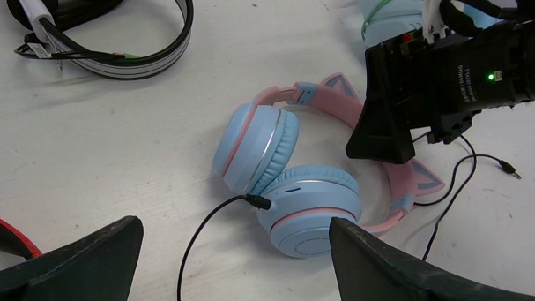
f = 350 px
tcp to the loose jack @ (508, 172) along the approach axis, how far
Use cm.
Answer: 20.3 cm.
Quick one: is the loose jack @ (508, 172) leftward of the tool tip? True or false?
Answer: False.
